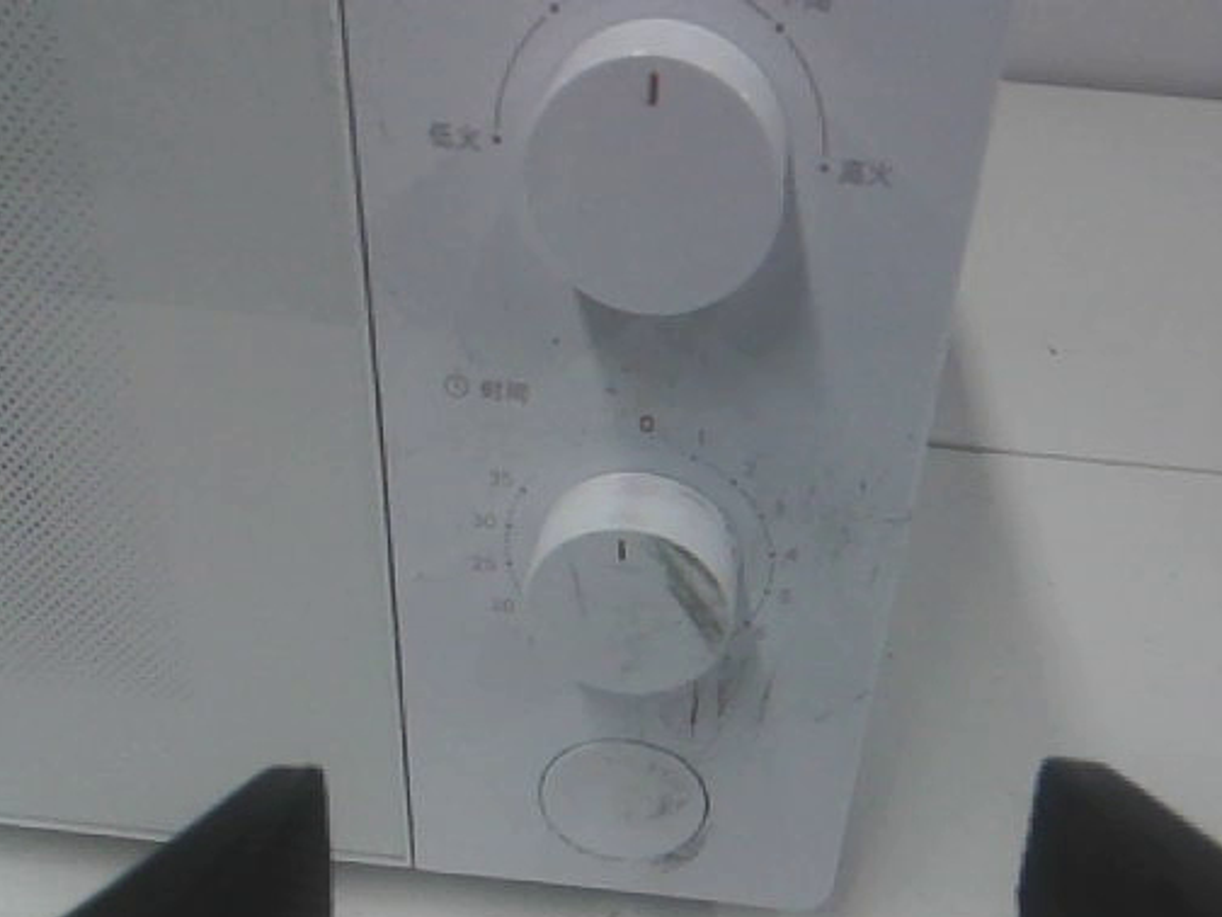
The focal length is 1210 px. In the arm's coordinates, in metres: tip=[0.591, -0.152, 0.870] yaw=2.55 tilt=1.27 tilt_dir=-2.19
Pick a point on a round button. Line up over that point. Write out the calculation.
Round button: pixel (624, 801)
Spot straight below the gripper: below the picture
Offset right in the picture ≈ 0.003 m
Offset up in the picture ≈ 0.091 m
Picture right, in the arm's axes = (cos(yaw), sin(yaw)) = (cos(2.55), sin(2.55)) = (-0.830, 0.558)
Picture up, in the arm's axes = (-sin(yaw), cos(yaw)) = (-0.558, -0.830)
Move = offset right × picture right + offset up × picture up = 0.003 × (-0.830, 0.558) + 0.091 × (-0.558, -0.830) = (-0.053, -0.074) m
New position = tip + move = (0.591, -0.152) + (-0.053, -0.074) = (0.538, -0.226) m
Distance to move = √((-0.053)² + (-0.074)²) = 0.091 m
Lined up before the move (within 0.02 m)? 0.091 ≥ 0.02, so no
